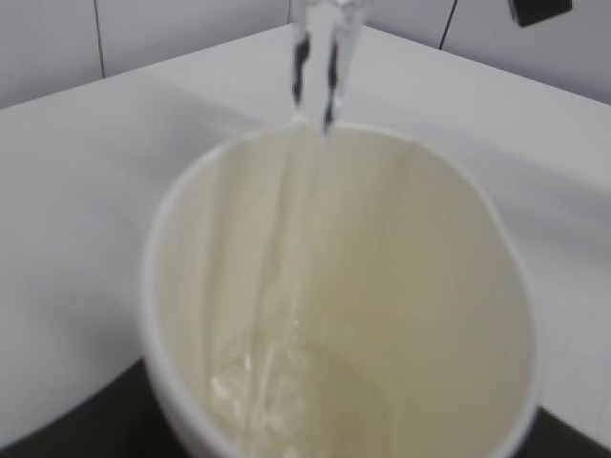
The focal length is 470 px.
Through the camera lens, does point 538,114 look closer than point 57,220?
No

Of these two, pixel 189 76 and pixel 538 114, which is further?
pixel 538 114

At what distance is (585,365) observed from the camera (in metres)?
0.24

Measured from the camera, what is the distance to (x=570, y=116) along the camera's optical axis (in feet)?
1.72

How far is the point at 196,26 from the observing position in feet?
1.70

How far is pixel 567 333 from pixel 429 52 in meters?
0.48

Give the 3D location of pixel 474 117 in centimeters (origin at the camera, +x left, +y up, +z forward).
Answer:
(-17.3, 9.8, 48.3)

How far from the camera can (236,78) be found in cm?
46.9

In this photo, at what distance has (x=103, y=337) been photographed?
20.8cm

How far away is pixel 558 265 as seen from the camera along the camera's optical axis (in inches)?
11.99

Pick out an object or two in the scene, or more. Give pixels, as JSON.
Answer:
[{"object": "cup", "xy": [458, 287]}, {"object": "stream", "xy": [315, 72]}]

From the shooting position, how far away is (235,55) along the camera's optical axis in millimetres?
522

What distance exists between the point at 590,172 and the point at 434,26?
0.33m

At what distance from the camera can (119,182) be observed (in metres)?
0.30

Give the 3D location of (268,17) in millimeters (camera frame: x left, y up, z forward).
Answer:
(50, 268, 646)

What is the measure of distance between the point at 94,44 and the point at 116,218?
0.22 m

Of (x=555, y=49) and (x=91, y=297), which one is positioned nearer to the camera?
(x=91, y=297)

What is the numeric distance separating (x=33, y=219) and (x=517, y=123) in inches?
17.41
